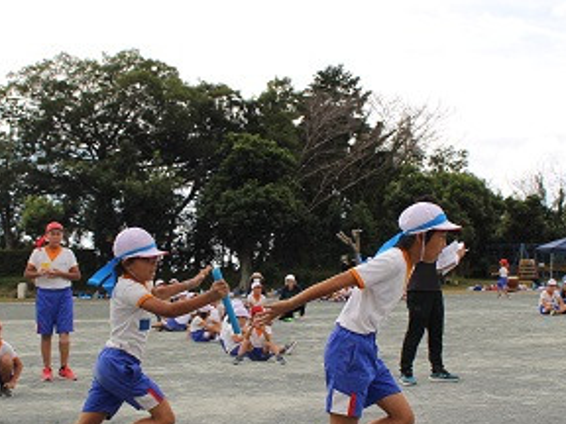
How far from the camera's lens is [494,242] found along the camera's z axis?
58.2 m

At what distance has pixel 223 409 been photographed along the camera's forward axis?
10.5 metres

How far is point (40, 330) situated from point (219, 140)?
42611 mm

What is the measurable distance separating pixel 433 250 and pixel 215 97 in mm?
48763

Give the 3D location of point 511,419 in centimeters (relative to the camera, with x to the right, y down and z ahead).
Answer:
(210, 190, 959)

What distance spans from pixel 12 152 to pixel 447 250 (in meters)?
42.7

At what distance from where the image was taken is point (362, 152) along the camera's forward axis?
5723cm

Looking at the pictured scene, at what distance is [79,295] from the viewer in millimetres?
45264

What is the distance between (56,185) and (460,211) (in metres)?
20.6

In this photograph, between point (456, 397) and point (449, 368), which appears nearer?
point (456, 397)

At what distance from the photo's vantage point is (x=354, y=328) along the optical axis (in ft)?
19.7

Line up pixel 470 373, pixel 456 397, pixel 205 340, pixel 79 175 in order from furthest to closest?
pixel 79 175
pixel 205 340
pixel 470 373
pixel 456 397

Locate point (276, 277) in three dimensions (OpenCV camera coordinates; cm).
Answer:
(-35, 326, 5167)

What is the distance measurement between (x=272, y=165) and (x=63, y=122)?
11.3 meters

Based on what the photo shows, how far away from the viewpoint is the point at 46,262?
12.3 metres

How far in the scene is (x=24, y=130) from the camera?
52.7m

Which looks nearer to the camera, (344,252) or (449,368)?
(449,368)

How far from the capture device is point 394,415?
6148mm

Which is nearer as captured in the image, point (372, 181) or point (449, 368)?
point (449, 368)

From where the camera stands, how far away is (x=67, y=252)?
12.5m

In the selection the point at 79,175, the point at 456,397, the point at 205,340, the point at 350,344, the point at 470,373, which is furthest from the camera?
the point at 79,175

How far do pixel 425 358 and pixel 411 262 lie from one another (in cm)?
991

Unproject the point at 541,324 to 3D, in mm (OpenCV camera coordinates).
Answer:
(5765, 2529, 23473)
